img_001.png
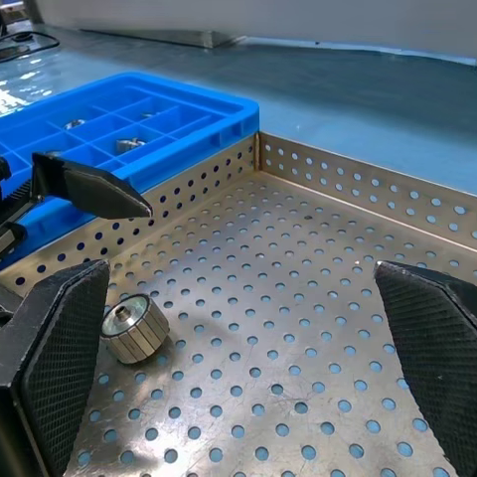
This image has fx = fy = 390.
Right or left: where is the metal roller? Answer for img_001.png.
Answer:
left
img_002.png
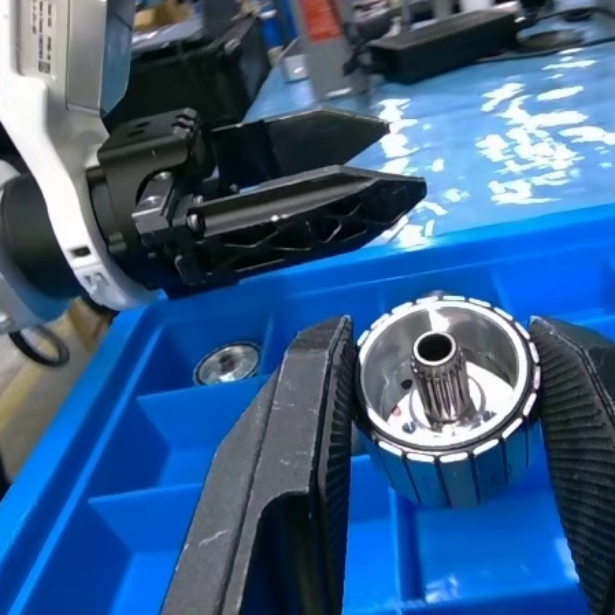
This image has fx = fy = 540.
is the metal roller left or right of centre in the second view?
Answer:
right
